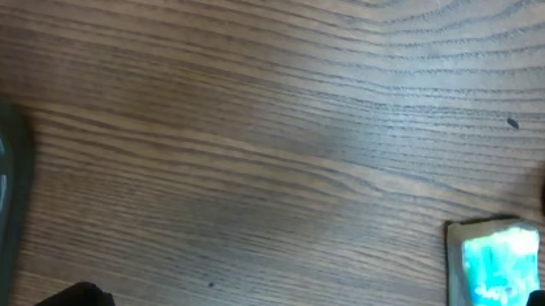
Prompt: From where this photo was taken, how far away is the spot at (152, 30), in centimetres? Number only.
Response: 26.4

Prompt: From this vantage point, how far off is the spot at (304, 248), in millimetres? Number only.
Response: 275

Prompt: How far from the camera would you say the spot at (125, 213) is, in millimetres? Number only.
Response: 280

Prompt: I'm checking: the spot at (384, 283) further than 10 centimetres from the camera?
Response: yes

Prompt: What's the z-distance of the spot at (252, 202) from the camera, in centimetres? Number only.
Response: 27.3

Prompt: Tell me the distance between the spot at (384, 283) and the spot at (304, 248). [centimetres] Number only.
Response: 5.8

